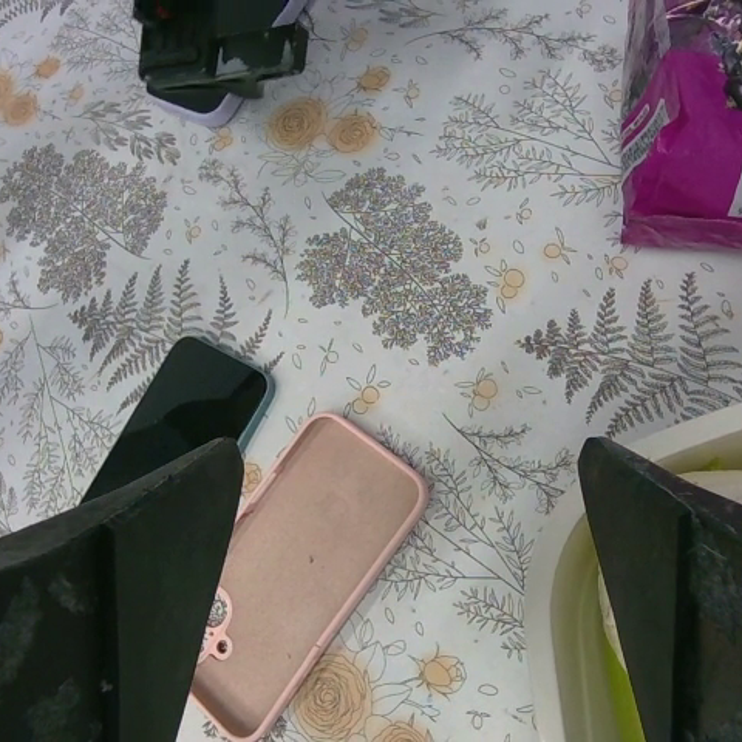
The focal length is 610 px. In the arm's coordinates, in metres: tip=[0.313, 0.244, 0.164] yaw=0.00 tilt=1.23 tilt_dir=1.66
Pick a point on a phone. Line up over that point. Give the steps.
Phone: at (206, 394)
Going straight down, the gripper lands at: (492, 521)
Error right in the image ≈ -0.152 m
Error up in the image ≈ 0.073 m
Image right, in the arm's axes = (cos(yaw), sin(yaw)) = (cos(0.00), sin(0.00)) = (1.000, 0.000)
Image up, in the arm's axes = (-sin(yaw), cos(yaw)) = (0.000, 1.000)
Move = error right · image right + error up · image up = -0.152 · (1.000, 0.000) + 0.073 · (0.000, 1.000) = (-0.152, 0.073) m
Target = tip + move = (0.313, 0.244) + (-0.152, 0.073) = (0.161, 0.317) m
Length of the move = √((-0.152)² + 0.073²) = 0.169 m
Lined up to begin with (within 0.02 m)? 0.169 ≥ 0.02, so no
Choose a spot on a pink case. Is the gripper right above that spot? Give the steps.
Pink case: at (336, 506)
Going straight down, the gripper lands at: (492, 521)
Error right in the image ≈ -0.076 m
Error up in the image ≈ 0.010 m
Image right, in the arm's axes = (cos(yaw), sin(yaw)) = (cos(0.00), sin(0.00)) = (1.000, 0.000)
Image up, in the arm's axes = (-sin(yaw), cos(yaw)) = (0.000, 1.000)
Move = error right · image right + error up · image up = -0.076 · (1.000, 0.000) + 0.010 · (0.000, 1.000) = (-0.076, 0.010) m
Target = tip + move = (0.313, 0.244) + (-0.076, 0.010) = (0.237, 0.254) m
Length of the move = √((-0.076)² + 0.010²) = 0.077 m
Lined up (within 0.02 m)? 0.077 ≥ 0.02, so no
